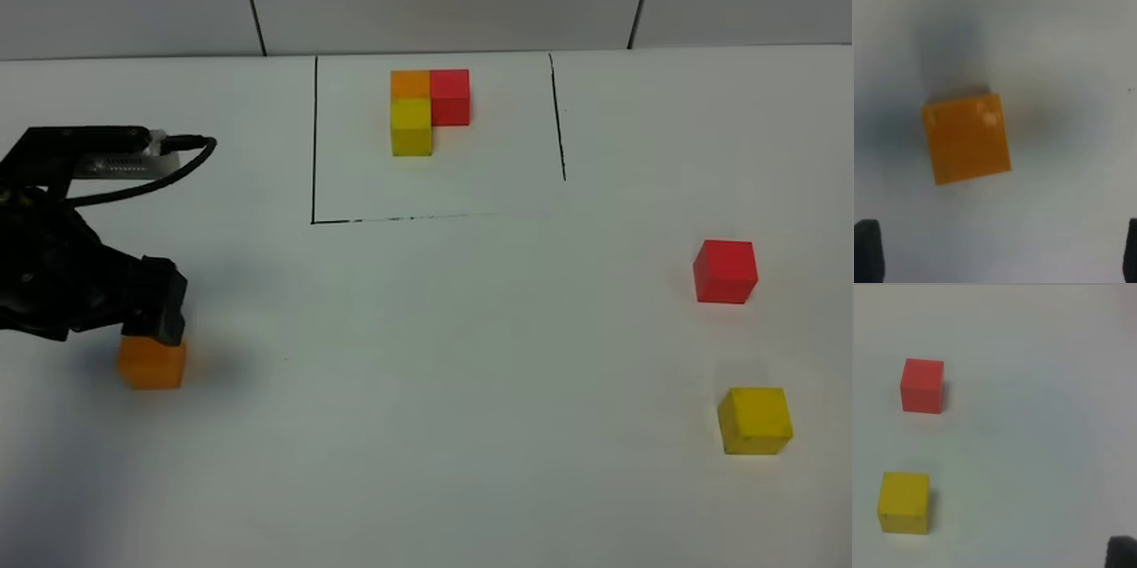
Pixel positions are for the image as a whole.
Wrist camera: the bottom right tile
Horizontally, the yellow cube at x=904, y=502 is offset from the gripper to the left.
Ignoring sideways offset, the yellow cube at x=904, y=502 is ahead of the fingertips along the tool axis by 22.0 cm.
